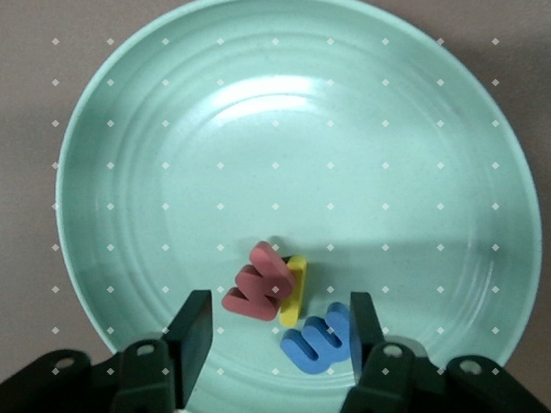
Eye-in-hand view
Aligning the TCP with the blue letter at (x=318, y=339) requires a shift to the right.
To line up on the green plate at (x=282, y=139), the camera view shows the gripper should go up.
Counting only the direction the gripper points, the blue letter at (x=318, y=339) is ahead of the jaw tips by 29 mm.
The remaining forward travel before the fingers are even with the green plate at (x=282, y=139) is 25 mm.
